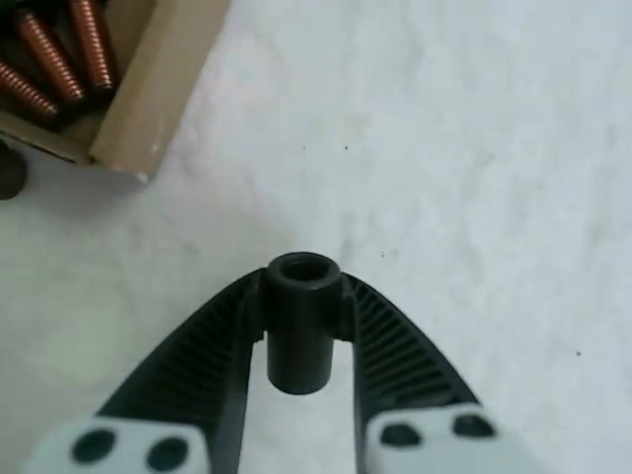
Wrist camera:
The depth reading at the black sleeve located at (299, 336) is 12cm.
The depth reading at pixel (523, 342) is 16cm.
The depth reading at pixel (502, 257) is 16cm.
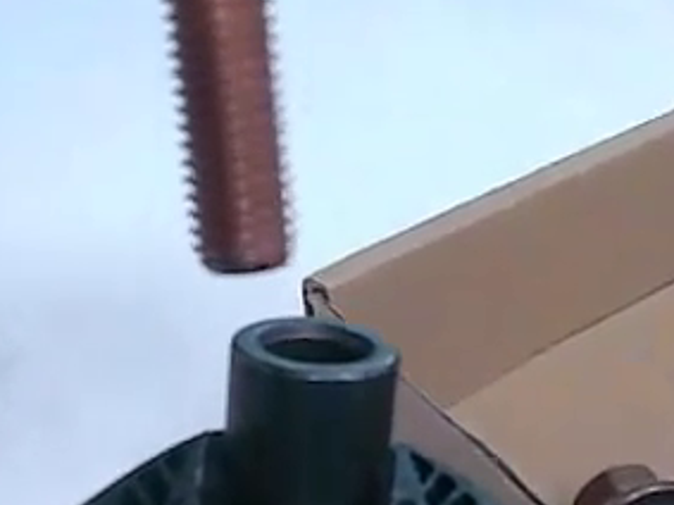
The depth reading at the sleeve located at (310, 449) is 11cm.
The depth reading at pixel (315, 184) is 29cm.
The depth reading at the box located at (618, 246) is 24cm.
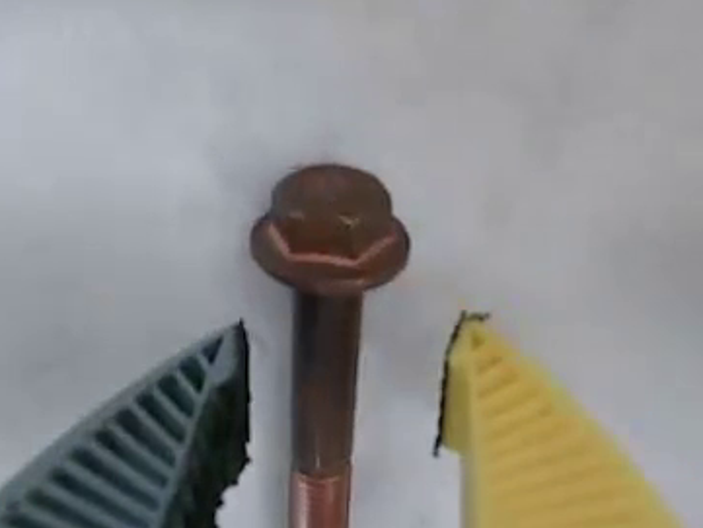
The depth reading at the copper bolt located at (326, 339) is 12cm.
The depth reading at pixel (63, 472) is 10cm.
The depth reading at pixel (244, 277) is 13cm.
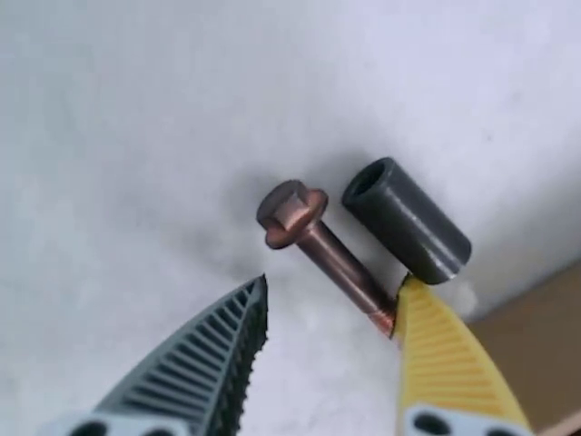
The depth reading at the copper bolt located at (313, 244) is 12cm.
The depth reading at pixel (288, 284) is 14cm.
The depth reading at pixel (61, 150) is 12cm.
